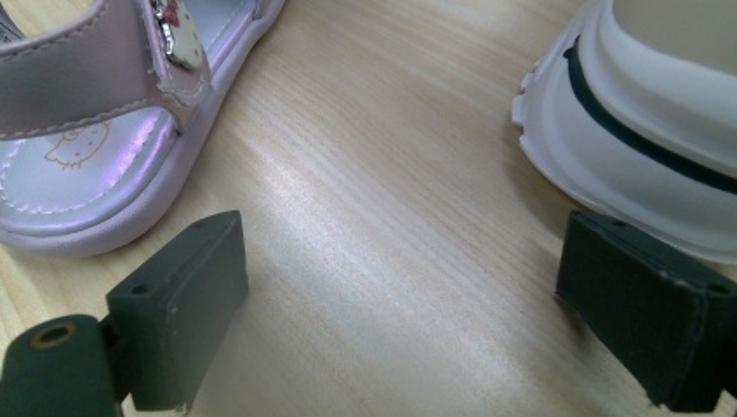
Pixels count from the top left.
Relative to the camera, the point at (520, 320) sits at a depth of 10 centimeters.
The distance between the lens and the point at (308, 341) is 9 centimeters.
The point at (508, 343) sits 9 centimeters from the camera.
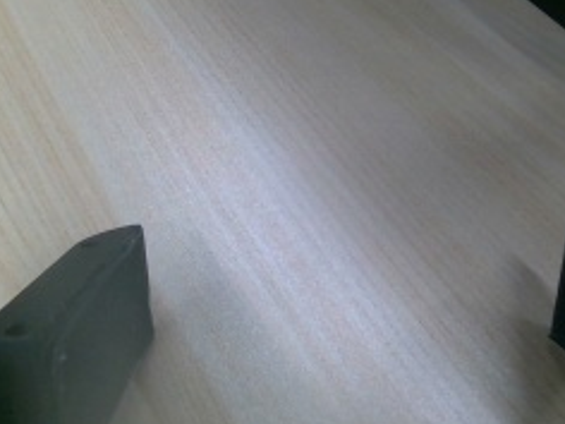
Relative to the camera, the point at (424, 140) sits at a depth of 12 centimeters.
The distance between the lens and the point at (463, 286) is 10 centimeters.
The point at (197, 85) sits 14 centimeters from the camera.
